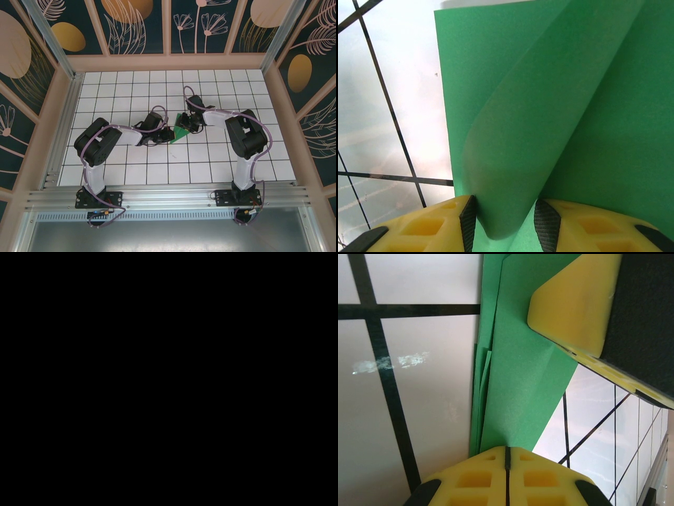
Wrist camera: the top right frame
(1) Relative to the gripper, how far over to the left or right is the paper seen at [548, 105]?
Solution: right 1.2 centimeters
